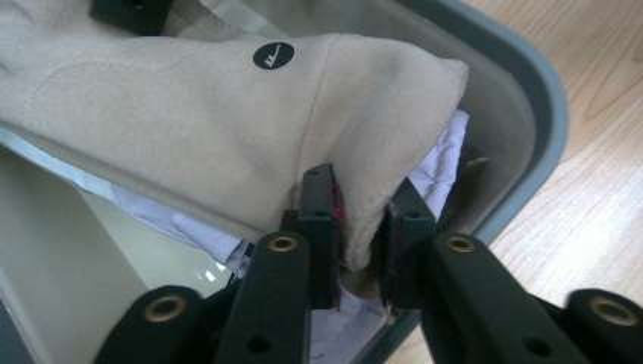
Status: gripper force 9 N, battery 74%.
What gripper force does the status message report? 9 N
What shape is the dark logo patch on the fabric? The logo patch is round.
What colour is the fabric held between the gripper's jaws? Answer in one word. Beige
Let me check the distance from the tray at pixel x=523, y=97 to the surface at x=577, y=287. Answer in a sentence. In the real scene, the tray at pixel x=523, y=97 and the surface at x=577, y=287 are separated by 107 mm, point to point.
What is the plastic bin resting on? The bin is resting on a wood-grain surface.
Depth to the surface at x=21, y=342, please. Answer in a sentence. From the lens, the surface at x=21, y=342 is about 111 mm away.
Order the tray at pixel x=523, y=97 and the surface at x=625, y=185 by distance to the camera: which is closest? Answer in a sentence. Out of the tray at pixel x=523, y=97 and the surface at x=625, y=185, closest to the camera is the tray at pixel x=523, y=97.
